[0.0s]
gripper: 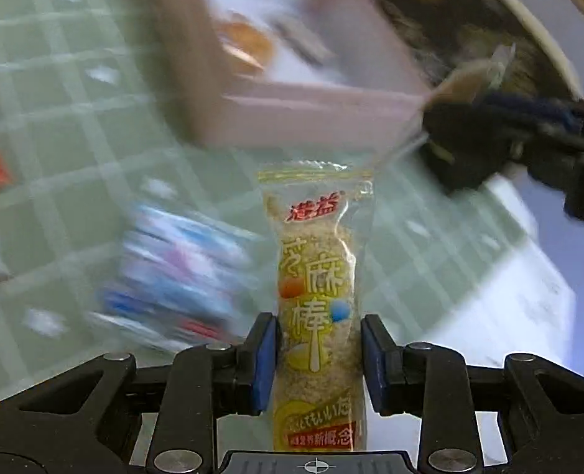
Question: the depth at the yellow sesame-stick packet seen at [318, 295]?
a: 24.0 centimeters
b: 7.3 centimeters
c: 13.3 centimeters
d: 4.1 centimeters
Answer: c

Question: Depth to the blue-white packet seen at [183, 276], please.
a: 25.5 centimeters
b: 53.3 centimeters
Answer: a

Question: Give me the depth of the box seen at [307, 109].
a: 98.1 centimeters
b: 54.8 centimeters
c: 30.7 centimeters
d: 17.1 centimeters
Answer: c

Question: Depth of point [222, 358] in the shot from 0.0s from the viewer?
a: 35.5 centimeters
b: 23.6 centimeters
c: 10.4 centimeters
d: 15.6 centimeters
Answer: c

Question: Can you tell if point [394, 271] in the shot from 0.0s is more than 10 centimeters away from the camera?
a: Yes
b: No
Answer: a

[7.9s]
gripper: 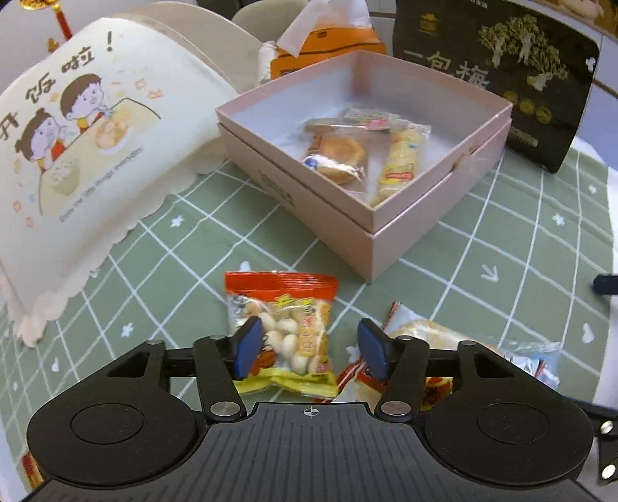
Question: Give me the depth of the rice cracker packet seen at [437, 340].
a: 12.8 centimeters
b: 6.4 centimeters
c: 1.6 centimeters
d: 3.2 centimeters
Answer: a

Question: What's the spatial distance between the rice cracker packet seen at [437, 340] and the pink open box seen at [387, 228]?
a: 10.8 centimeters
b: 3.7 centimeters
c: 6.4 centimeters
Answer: c

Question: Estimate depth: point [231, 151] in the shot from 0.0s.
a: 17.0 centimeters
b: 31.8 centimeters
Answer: b

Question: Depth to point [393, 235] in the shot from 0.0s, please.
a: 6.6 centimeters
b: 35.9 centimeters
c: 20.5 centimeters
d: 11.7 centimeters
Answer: b

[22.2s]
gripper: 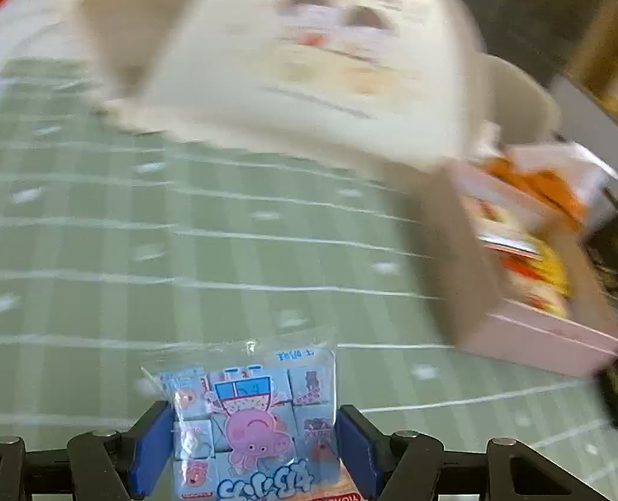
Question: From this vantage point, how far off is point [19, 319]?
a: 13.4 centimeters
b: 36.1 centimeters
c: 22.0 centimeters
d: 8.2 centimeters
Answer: c

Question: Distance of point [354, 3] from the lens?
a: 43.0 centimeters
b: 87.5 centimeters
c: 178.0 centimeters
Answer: a

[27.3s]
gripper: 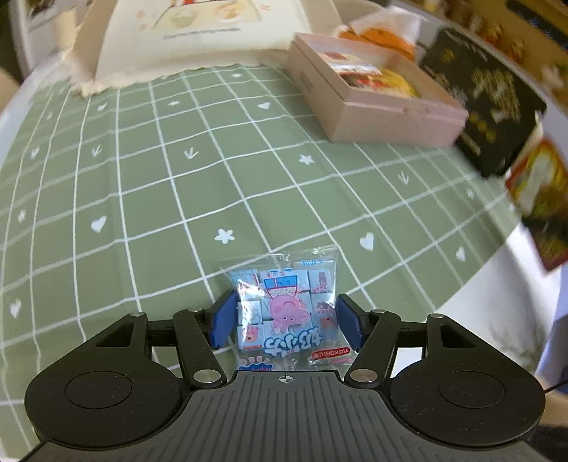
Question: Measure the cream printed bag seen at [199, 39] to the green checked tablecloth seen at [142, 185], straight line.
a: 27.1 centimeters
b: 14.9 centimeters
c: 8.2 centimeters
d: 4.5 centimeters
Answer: a

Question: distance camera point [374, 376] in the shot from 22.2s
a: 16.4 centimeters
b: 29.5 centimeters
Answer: b

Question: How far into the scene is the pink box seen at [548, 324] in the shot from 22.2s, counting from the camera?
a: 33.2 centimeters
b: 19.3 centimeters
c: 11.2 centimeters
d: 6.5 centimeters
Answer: a

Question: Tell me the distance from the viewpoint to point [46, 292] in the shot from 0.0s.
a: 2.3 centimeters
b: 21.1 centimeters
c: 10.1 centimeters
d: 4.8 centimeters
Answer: b

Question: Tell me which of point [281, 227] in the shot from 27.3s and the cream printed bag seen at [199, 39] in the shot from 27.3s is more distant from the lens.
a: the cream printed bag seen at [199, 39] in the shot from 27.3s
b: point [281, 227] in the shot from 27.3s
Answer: a

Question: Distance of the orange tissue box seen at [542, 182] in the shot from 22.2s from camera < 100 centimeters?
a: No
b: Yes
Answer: b

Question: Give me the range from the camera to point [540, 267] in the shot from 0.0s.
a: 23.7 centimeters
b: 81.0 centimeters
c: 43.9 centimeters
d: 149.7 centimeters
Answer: c

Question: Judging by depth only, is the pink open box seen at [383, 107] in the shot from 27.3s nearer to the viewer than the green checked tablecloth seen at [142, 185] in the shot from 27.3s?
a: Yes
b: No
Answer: b

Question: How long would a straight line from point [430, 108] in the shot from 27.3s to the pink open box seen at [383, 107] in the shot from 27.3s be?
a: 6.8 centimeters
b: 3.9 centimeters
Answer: a

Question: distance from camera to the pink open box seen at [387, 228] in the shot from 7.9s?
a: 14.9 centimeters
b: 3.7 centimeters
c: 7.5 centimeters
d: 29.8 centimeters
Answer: a

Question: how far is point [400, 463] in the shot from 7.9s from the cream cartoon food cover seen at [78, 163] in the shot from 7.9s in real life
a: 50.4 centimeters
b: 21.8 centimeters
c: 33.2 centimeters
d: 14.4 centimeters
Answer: c

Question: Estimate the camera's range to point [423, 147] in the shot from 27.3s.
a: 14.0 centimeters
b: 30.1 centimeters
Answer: b

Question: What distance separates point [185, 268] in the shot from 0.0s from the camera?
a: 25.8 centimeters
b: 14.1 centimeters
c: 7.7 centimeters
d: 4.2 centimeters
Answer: a

